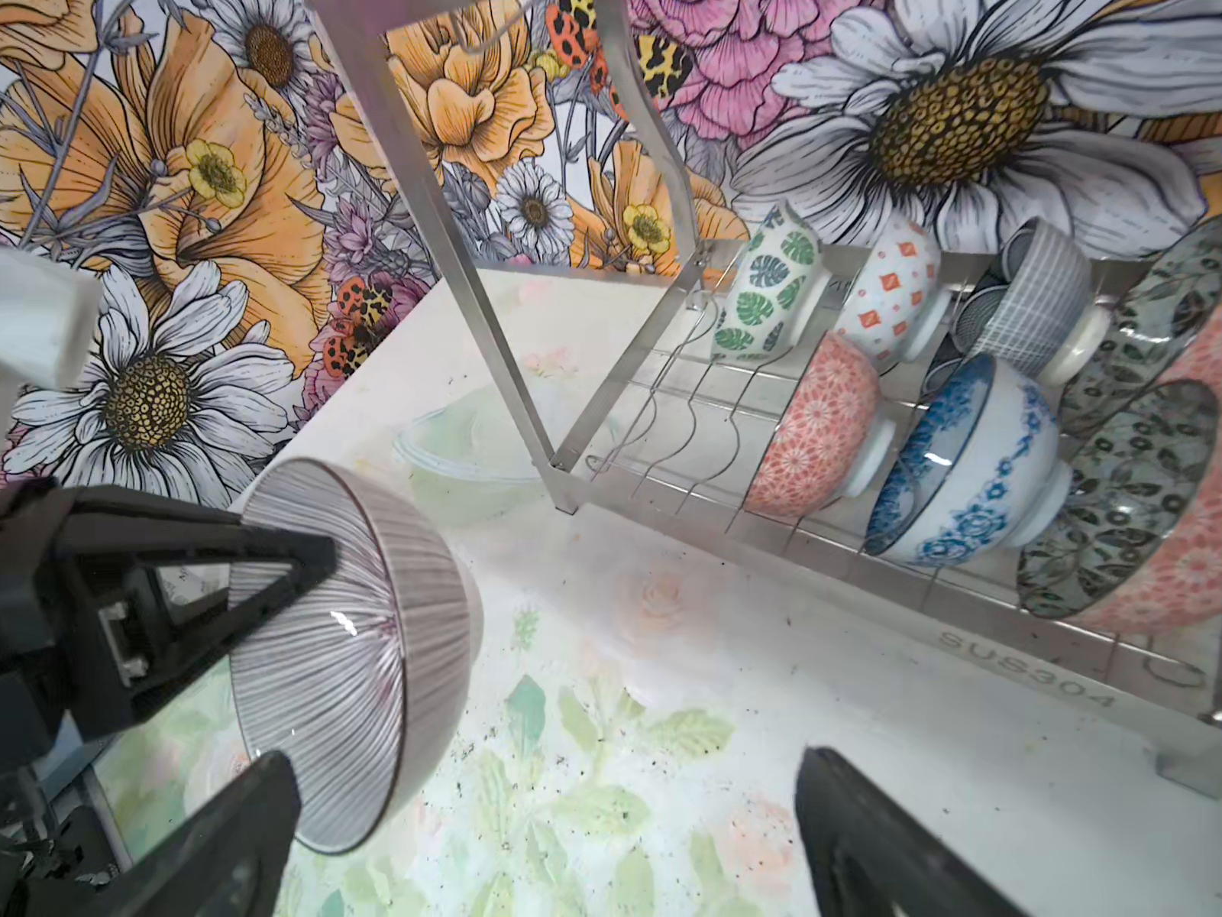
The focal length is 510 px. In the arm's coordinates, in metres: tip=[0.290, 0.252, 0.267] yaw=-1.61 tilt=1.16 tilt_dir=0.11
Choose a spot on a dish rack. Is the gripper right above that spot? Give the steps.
Dish rack: at (670, 450)
Spot straight below the gripper: (699, 871)
Error right in the picture ≈ 0.030 m (as if seen from straight overhead; perspective puts the point's pixel left of the landing spot)
Error up in the picture ≈ 0.288 m
Picture right, in the arm's axes = (cos(yaw), sin(yaw)) = (cos(-1.61), sin(-1.61)) = (-0.039, -0.999)
Picture up, in the arm's axes = (-sin(yaw), cos(yaw)) = (0.999, -0.039)
Move = error right · picture right + error up · picture up = 0.030 · (-0.039, -0.999) + 0.288 · (0.999, -0.039) = (0.287, -0.041) m
Target = tip + move = (0.290, 0.252) + (0.287, -0.041) = (0.577, 0.211) m
Length of the move = √(0.287² + (-0.041)²) = 0.290 m
Lined up (within 0.02 m)? 0.290 ≥ 0.02, so no
